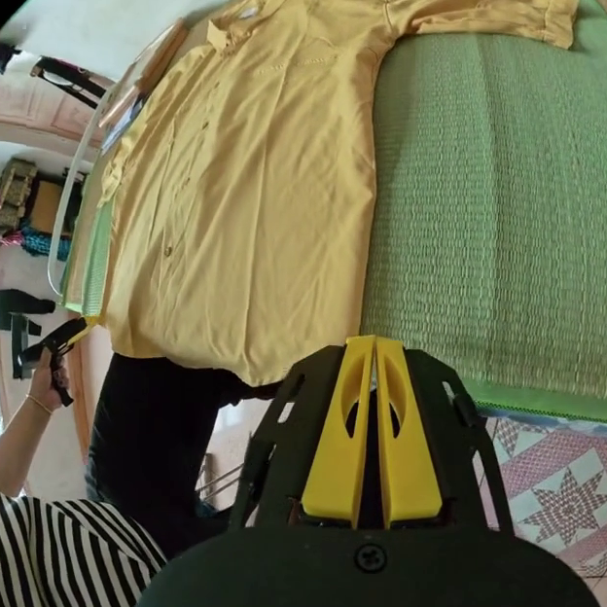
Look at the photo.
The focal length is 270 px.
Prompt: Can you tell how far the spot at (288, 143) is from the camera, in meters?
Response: 0.309 meters.

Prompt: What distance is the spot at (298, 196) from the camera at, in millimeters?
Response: 288 millimeters.

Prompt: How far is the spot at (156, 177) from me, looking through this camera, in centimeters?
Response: 50.2 centimeters.

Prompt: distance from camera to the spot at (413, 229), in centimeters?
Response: 21.6 centimeters.

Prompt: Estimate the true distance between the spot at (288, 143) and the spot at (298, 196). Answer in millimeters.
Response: 83 millimeters.

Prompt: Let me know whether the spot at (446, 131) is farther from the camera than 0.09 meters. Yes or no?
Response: Yes.

